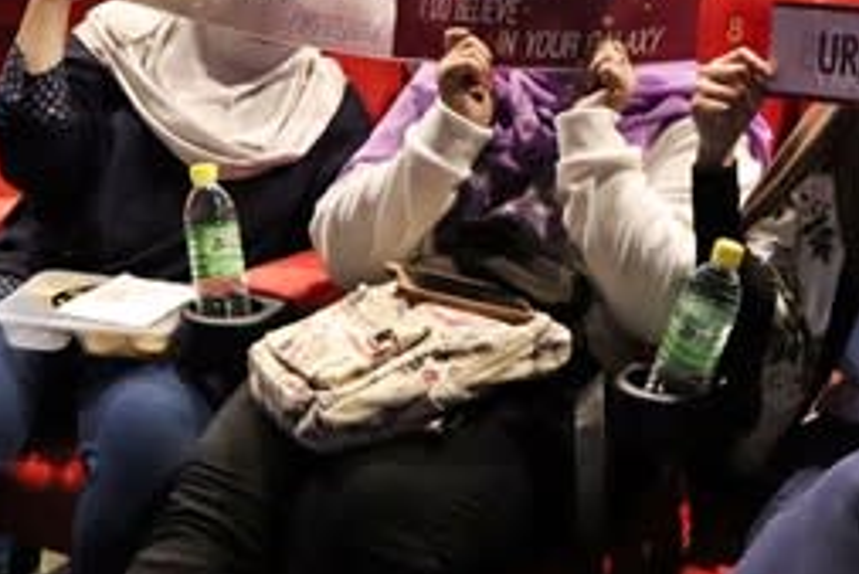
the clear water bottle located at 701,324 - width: 0.06 metres.
